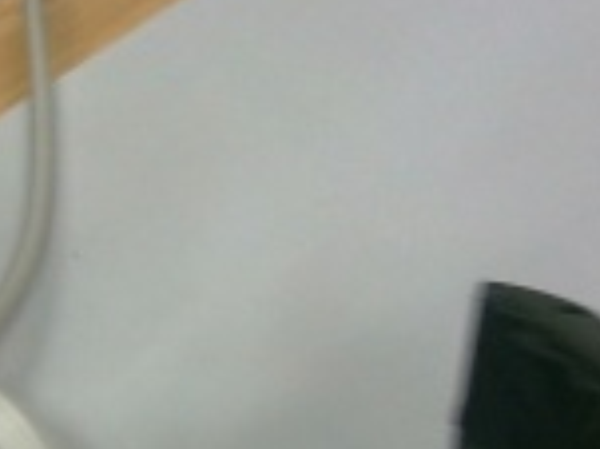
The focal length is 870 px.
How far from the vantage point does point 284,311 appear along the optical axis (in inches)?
9.35

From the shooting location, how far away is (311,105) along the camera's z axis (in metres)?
0.285

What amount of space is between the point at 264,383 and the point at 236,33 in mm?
138

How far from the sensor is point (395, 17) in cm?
30.5

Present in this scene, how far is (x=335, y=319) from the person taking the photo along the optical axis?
234 mm

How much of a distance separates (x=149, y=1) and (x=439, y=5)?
120 mm

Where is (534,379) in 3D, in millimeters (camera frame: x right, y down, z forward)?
(23, 16, 91)

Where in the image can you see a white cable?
[37, 137]

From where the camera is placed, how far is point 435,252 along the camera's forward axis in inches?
9.63

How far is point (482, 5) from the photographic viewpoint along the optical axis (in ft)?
0.993

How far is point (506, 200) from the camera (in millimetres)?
253

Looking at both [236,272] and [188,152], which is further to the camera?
[188,152]

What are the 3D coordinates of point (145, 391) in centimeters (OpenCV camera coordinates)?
(-4.2, 4.5, 22.5)

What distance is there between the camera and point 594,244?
242 millimetres

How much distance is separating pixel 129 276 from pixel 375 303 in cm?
7.1

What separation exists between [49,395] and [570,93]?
174mm
